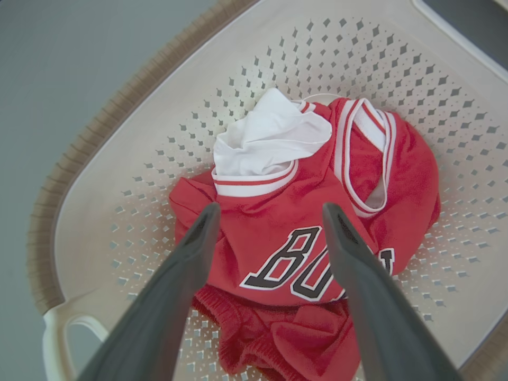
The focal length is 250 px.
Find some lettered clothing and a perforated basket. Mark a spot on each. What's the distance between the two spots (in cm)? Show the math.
Lettered clothing: pixel (407, 191), depth ≈ 22.2 cm
Perforated basket: pixel (407, 80), depth ≈ 20.4 cm
Difference in the image plane ≈ 9.1 cm
Depth difference = 22.2 - 20.4 = 1.8 cm
Total distance = √(difference in the image plane² + depth difference²) = √(9.1² + 1.8²) = 9.3 cm
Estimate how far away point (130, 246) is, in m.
0.186
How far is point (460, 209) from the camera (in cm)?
20.8
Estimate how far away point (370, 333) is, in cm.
6.6
